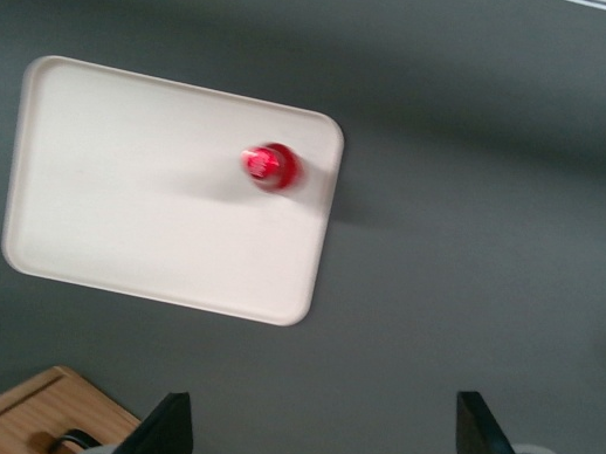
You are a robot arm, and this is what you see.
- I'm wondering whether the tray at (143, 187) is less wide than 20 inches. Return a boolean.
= True
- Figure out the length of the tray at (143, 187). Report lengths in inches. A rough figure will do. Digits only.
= 15
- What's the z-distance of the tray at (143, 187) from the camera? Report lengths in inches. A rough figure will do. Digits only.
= 22
